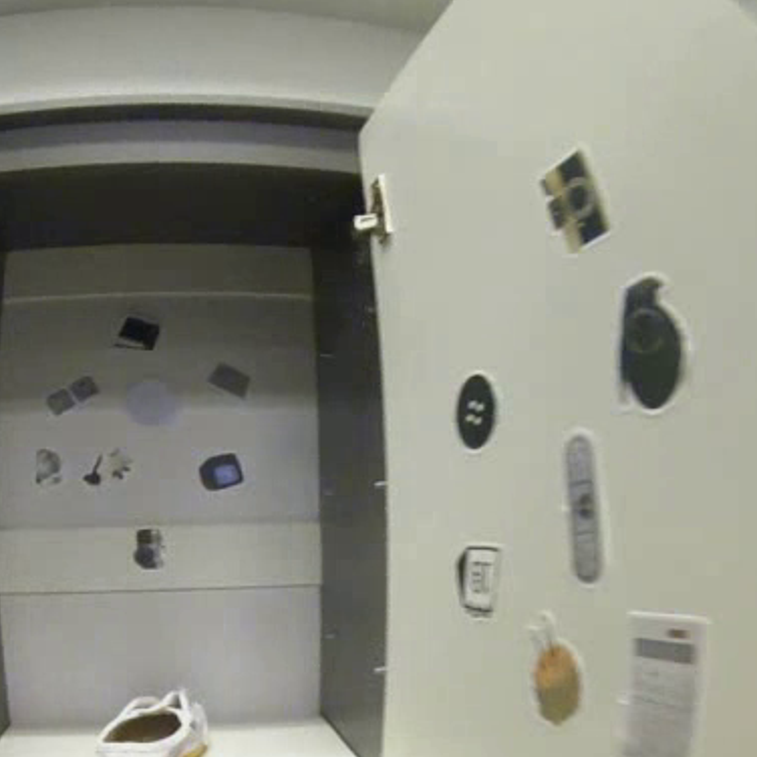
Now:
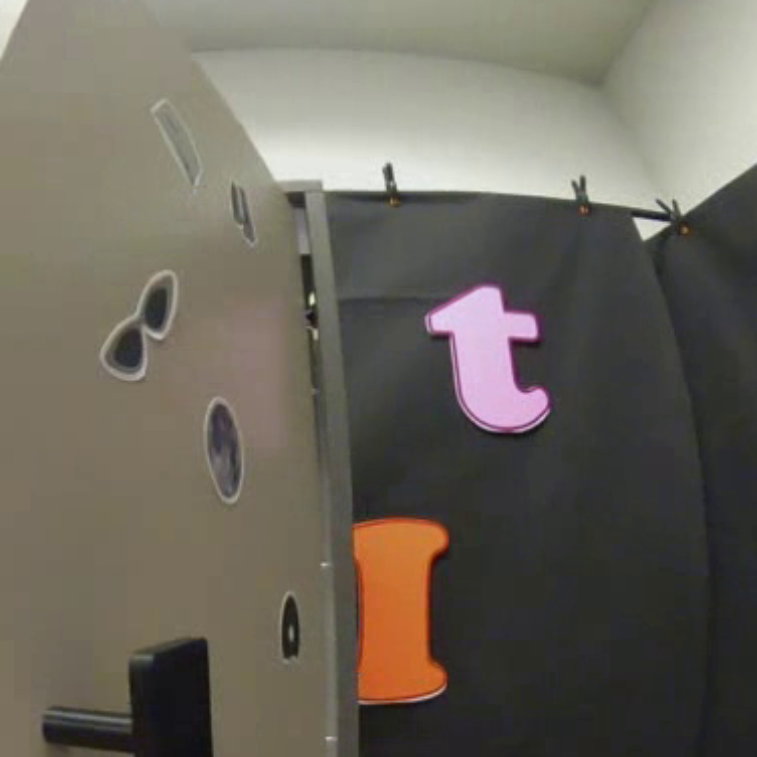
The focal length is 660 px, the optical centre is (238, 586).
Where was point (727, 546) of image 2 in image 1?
hidden
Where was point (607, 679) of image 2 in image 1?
hidden
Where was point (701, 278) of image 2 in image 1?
hidden
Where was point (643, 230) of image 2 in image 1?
hidden
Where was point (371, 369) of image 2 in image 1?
hidden
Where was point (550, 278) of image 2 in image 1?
hidden
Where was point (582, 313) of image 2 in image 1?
hidden
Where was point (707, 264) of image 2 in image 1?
hidden
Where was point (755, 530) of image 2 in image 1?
hidden
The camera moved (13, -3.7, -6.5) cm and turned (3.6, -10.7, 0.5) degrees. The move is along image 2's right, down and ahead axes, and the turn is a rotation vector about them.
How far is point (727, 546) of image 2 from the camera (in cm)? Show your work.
Same point in image 1: hidden, so can't triangulate
Depth ≈ 85.5 cm
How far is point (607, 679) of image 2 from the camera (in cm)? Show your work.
Same point in image 1: hidden, so can't triangulate
Depth ≈ 91.2 cm
